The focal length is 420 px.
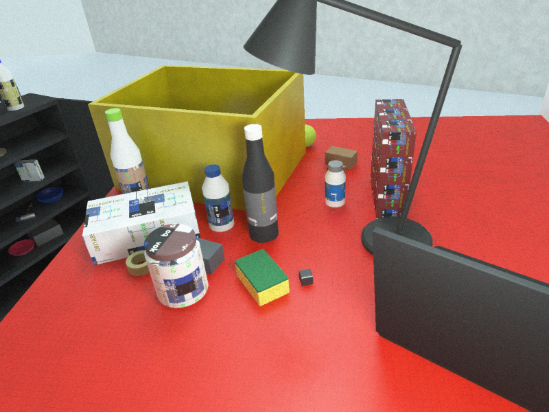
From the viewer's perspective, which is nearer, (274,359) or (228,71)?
(274,359)

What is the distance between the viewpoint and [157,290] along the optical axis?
0.69 m

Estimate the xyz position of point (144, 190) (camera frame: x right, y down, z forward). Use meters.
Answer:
(-0.274, -0.033, 0.893)

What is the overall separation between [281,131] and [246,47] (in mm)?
379

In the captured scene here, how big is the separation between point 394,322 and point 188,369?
0.30 m

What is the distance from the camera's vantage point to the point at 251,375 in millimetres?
591

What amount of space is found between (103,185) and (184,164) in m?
1.09

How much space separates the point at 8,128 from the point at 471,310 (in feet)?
6.10

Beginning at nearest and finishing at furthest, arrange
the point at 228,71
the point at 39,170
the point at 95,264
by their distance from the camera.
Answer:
the point at 95,264
the point at 228,71
the point at 39,170

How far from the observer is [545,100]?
1212 mm

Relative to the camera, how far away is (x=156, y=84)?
3.672 ft

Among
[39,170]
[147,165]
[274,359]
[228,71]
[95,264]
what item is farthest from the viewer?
[39,170]

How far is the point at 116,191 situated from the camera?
3.421 ft

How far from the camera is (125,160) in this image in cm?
87.8

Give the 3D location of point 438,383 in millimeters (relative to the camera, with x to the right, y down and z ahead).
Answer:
(218, 236, 562)

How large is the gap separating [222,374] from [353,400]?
0.18 metres

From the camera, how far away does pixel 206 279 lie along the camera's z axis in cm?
72.3

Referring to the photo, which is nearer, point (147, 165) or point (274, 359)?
point (274, 359)

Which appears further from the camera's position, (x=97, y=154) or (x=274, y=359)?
(x=97, y=154)

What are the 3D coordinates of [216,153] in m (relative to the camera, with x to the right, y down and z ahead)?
(-0.120, -0.109, 0.875)

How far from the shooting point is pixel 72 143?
177.8cm

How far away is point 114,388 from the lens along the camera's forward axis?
1.934ft

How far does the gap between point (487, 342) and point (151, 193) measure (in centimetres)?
66.2
